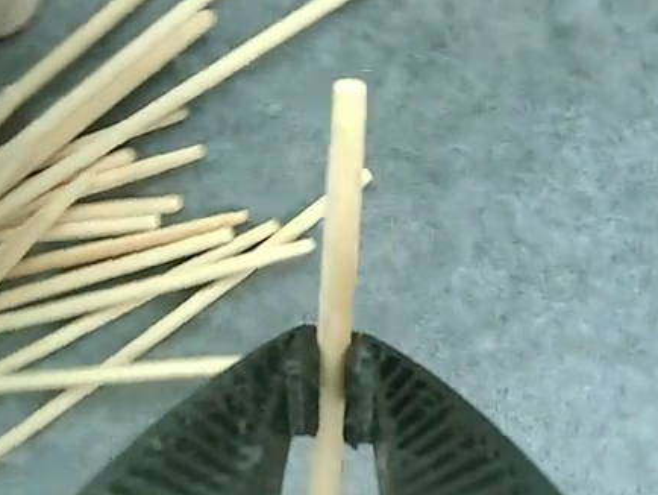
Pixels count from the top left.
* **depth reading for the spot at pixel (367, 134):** 0.221 m
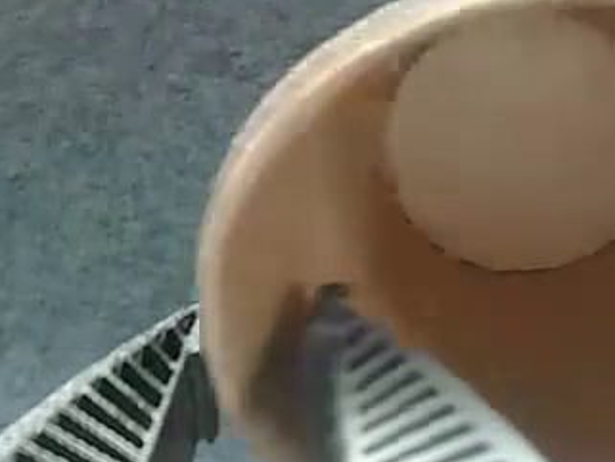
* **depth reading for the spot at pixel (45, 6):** 0.395 m
